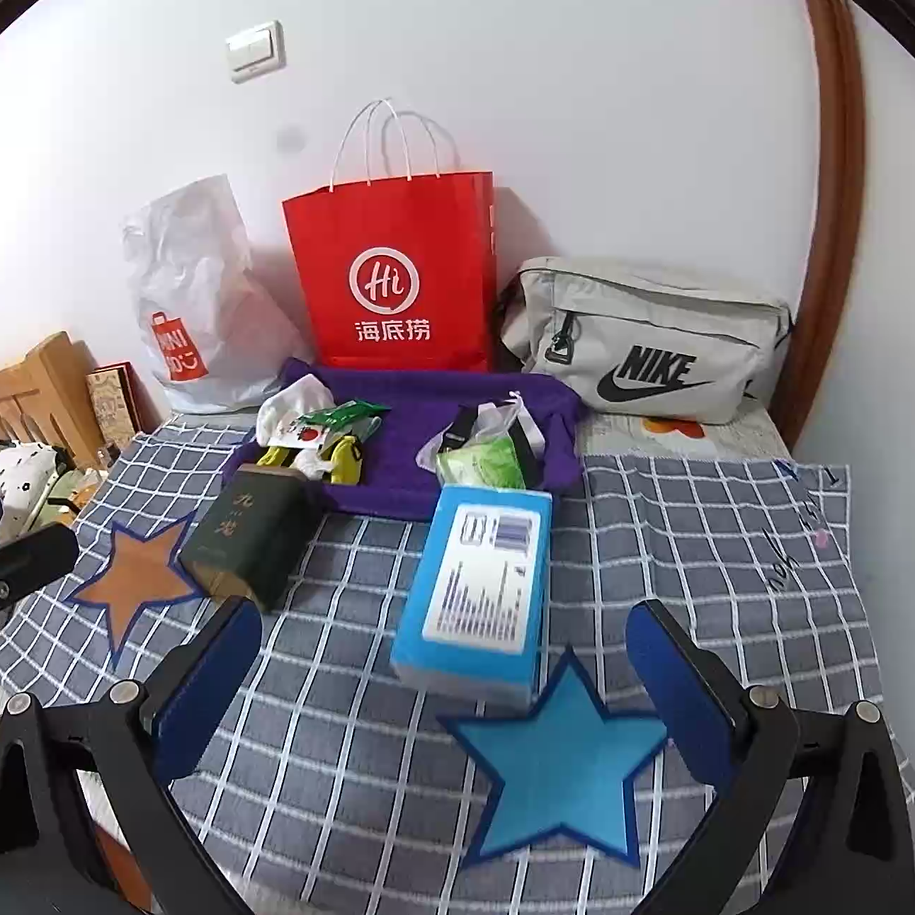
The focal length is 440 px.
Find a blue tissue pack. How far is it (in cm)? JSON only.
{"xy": [469, 632], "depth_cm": 26.0}
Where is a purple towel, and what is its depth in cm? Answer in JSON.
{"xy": [425, 401], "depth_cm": 53.8}
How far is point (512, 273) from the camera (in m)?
0.55
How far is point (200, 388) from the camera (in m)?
0.52
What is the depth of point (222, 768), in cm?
23.6
